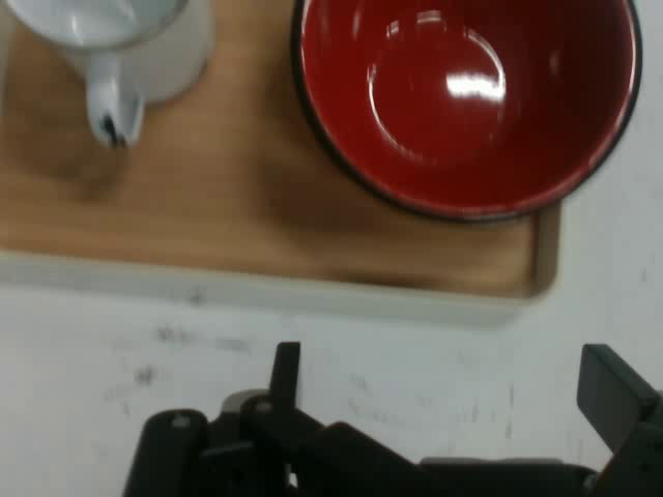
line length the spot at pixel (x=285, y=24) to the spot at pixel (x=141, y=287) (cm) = 16.2
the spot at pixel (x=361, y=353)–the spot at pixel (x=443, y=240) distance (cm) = 7.5
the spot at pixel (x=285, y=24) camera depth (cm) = 34.4
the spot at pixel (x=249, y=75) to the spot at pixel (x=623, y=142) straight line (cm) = 20.9
